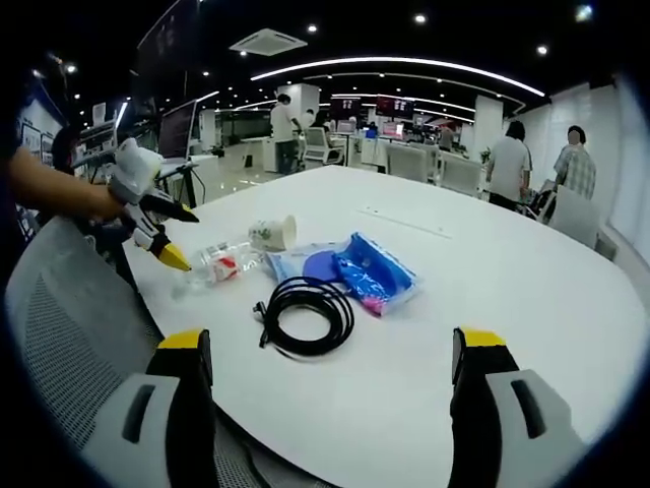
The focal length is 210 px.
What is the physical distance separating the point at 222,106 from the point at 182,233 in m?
6.330

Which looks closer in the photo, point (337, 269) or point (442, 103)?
point (337, 269)

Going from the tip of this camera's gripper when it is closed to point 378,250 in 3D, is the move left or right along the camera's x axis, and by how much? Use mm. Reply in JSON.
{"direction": "right", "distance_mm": 68}

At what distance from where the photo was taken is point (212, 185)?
6.486 ft

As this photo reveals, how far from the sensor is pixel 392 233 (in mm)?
522

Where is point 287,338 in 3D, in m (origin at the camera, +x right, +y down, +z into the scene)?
(-0.050, 0.119, 0.240)

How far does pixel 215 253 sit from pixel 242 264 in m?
0.064

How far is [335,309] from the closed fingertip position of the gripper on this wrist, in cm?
16.7

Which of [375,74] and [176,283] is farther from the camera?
[375,74]

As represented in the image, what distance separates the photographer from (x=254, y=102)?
5.039 m

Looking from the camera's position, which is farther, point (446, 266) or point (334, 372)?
point (446, 266)

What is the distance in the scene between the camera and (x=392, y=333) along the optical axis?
0.863 ft

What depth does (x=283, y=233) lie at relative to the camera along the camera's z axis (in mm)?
397

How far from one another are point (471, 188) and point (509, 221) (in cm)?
149.8

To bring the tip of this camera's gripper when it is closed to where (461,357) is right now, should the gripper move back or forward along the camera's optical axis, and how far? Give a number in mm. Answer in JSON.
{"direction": "back", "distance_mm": 53}

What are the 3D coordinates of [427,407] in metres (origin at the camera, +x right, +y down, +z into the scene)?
(0.108, 0.183, 0.165)

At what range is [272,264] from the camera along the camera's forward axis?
0.349 metres

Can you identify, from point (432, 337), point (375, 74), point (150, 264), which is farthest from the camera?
point (375, 74)

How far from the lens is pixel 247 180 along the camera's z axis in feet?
12.006

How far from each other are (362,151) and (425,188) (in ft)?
14.717

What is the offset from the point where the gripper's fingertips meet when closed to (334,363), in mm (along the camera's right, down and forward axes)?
(-5, 90, 97)

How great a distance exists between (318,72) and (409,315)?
20.936 ft

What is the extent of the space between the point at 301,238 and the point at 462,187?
2184mm

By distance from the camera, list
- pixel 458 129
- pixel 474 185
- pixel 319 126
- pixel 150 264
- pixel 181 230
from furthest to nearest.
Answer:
1. pixel 458 129
2. pixel 319 126
3. pixel 474 185
4. pixel 181 230
5. pixel 150 264

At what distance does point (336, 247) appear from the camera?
0.424 metres

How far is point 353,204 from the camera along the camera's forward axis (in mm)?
688

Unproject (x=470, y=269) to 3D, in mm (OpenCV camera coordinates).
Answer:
(308, 64, 392)
